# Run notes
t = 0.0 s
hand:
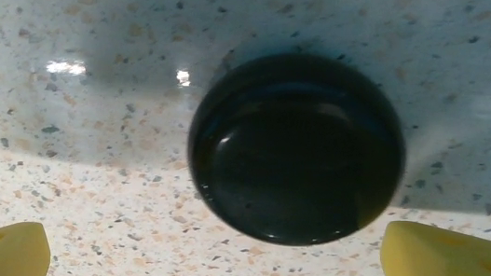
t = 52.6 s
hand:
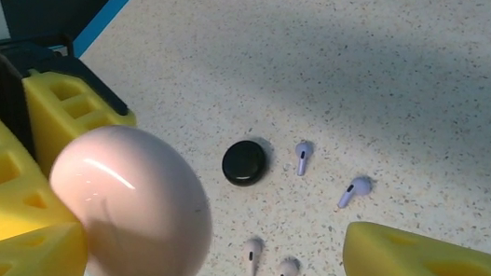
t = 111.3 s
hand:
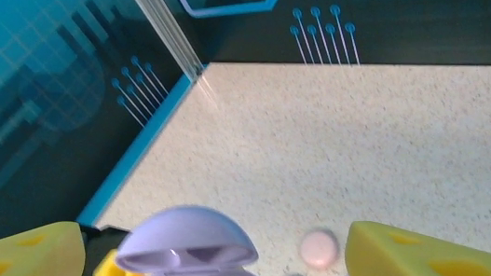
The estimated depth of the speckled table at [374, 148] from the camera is 560 mm.
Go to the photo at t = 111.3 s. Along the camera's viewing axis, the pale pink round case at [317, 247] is 475 mm out.
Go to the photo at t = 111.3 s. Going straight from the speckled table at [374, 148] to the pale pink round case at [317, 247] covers 184 mm.
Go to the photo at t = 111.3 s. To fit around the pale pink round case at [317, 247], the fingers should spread 49 mm.
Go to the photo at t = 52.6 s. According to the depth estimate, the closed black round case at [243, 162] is 374 mm from the camera.
